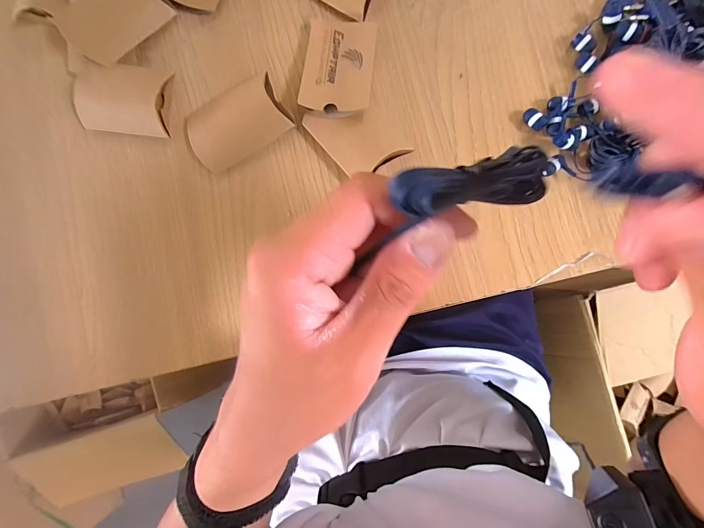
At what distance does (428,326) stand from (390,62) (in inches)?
13.18

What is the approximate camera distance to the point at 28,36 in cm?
31.3

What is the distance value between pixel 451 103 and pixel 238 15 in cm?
20.9

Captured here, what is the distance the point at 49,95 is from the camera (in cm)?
31.4

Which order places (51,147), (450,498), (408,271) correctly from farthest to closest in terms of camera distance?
(51,147) > (450,498) > (408,271)

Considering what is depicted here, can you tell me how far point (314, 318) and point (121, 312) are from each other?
267 mm

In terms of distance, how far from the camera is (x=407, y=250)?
115 millimetres

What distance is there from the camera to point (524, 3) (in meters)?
0.282

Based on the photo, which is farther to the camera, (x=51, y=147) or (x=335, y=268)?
(x=51, y=147)

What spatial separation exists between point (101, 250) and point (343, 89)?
0.259 metres

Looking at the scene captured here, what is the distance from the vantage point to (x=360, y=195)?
114 millimetres

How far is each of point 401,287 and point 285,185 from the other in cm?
20.4

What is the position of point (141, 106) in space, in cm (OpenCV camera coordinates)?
(-18.8, -14.1, 29.4)

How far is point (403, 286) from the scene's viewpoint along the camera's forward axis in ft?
0.375

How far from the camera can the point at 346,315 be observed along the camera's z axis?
4.66 inches

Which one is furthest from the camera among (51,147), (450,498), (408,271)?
(51,147)

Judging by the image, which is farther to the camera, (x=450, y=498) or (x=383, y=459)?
(x=383, y=459)

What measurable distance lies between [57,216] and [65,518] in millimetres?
1011

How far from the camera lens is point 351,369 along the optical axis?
11.5 centimetres

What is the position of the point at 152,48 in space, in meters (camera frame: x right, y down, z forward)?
(-0.181, -0.196, 0.300)

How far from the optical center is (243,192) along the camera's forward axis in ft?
0.958

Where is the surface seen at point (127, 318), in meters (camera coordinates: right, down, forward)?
(-0.202, 0.050, 0.298)

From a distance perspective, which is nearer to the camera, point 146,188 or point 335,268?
point 335,268
